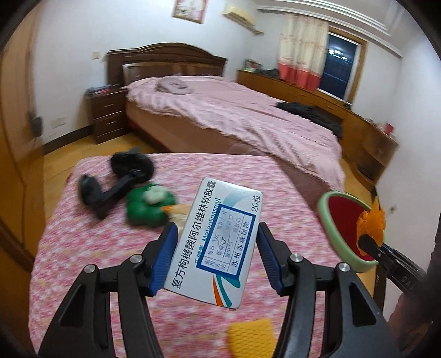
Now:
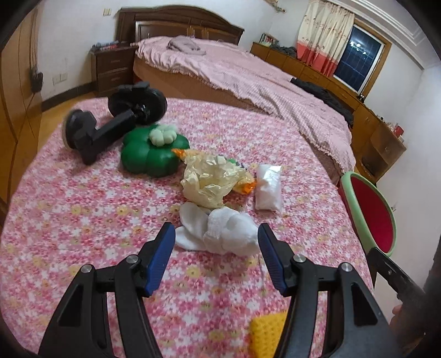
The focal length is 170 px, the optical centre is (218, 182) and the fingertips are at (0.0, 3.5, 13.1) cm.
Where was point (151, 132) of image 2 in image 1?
[144, 194]
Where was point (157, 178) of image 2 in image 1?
[155, 227]
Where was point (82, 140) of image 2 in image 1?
[95, 202]
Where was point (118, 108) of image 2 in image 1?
[118, 172]
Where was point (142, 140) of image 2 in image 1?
[140, 200]
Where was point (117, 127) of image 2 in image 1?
[119, 190]
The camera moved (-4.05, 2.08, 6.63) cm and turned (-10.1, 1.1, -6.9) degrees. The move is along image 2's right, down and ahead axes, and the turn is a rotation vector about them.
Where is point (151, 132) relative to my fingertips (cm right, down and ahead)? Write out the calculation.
Same point in image 1: (144, 194)
Lens distortion: too large to triangulate
Depth by eye ≈ 19.9 cm
Right of the camera ≈ -8.6 cm
Down from the camera ≈ -6.3 cm
From the fingertips = (right, down, depth) − fingertips = (-8.6, -6.3, 19.9) − (0.0, 3.5, 13.1) = (-8.6, -9.8, 6.8) cm
Between the fingers? no
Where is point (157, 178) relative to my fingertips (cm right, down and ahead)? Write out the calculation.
Same point in image 1: (155, 227)
Lens distortion: too large to triangulate
Depth by eye ≈ 19.9 cm
Right of the camera ≈ -7.5 cm
Down from the camera ≈ -0.5 cm
From the fingertips = (right, down, depth) − fingertips = (-7.5, -0.5, 19.9) − (0.0, 3.5, 13.1) = (-7.5, -4.0, 6.8) cm
Between the fingers? no
